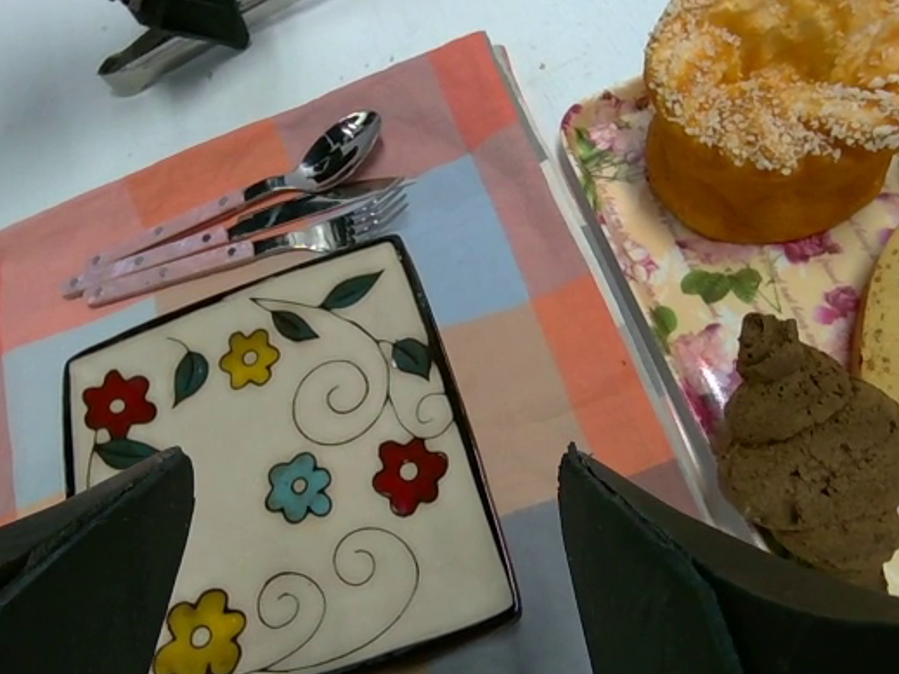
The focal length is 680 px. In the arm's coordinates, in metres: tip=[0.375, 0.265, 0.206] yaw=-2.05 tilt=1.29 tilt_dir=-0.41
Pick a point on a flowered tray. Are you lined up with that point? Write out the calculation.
Flowered tray: at (681, 295)
Where the gripper would land if it went straight down: (467, 571)
Gap right in the picture: about 0.111 m
Gap up in the picture: about 0.134 m
Picture right, in the arm's axes = (cos(yaw), sin(yaw)) = (cos(-2.05), sin(-2.05)) = (-0.461, -0.887)
Picture up, in the arm's axes = (-sin(yaw), cos(yaw)) = (0.887, -0.461)
Move = gap right * picture right + gap up * picture up = 0.111 * (-0.461, -0.887) + 0.134 * (0.887, -0.461) = (0.068, -0.160) m
New position = tip + move = (0.375, 0.265) + (0.068, -0.160) = (0.443, 0.105) m
Length of the move = sqrt(0.068^2 + (-0.160)^2) = 0.174 m
Lined up (within 0.02 m)? 0.174 >= 0.02, so no
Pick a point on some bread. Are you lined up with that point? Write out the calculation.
Bread: at (776, 104)
Where the gripper would land if it went straight down: (467, 571)
Gap right in the picture: about 0.140 m
Gap up in the picture: about 0.174 m
Picture right, in the arm's axes = (cos(yaw), sin(yaw)) = (cos(-2.05), sin(-2.05)) = (-0.461, -0.887)
Picture up, in the arm's axes = (-sin(yaw), cos(yaw)) = (0.887, -0.461)
Move = gap right * picture right + gap up * picture up = 0.140 * (-0.461, -0.887) + 0.174 * (0.887, -0.461) = (0.090, -0.204) m
New position = tip + move = (0.375, 0.265) + (0.090, -0.204) = (0.465, 0.061) m
Length of the move = sqrt(0.090^2 + (-0.204)^2) = 0.223 m
Lined up (within 0.02 m)? 0.223 >= 0.02, so no
